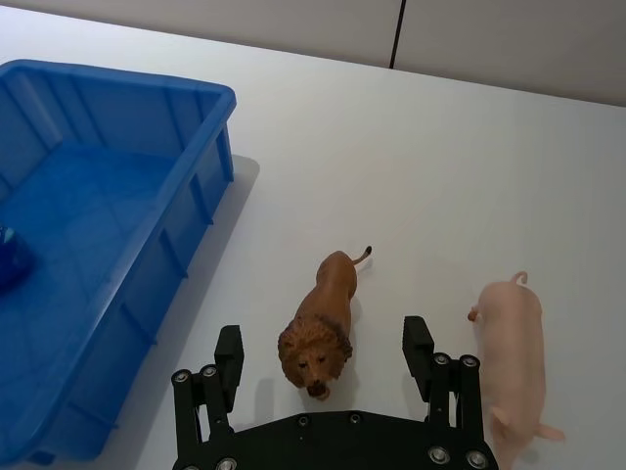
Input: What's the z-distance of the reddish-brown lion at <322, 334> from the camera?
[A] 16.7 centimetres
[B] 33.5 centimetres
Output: [A]
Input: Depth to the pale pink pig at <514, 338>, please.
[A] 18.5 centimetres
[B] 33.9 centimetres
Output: [A]
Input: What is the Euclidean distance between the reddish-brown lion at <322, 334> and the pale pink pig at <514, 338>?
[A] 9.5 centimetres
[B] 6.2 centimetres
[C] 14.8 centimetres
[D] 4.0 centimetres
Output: [A]
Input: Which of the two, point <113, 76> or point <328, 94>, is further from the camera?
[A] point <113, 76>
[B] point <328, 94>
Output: [B]
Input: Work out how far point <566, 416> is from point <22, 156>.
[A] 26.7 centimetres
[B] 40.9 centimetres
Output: [B]
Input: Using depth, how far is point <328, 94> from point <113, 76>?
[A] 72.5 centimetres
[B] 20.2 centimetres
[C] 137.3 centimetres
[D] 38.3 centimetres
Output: [B]
